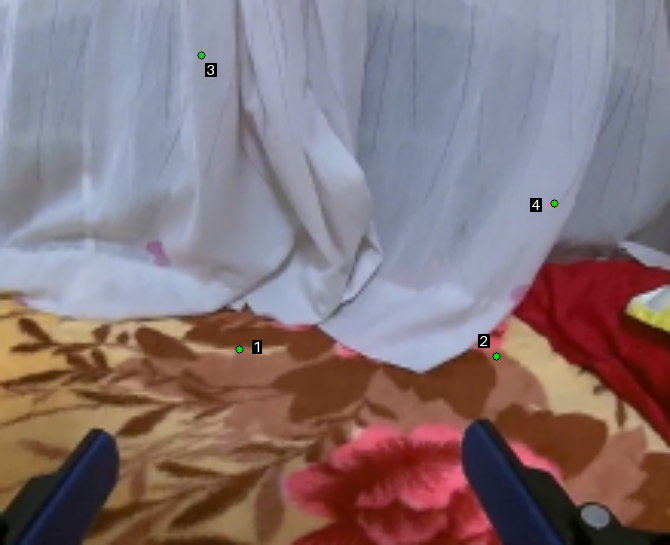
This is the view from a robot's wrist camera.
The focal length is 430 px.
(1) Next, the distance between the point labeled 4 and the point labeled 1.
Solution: about 346mm
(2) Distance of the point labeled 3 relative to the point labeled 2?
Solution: about 413mm
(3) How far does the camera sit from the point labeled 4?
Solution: about 386mm
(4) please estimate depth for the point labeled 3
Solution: about 350mm
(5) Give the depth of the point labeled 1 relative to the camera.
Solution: about 398mm
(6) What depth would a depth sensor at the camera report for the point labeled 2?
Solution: about 414mm
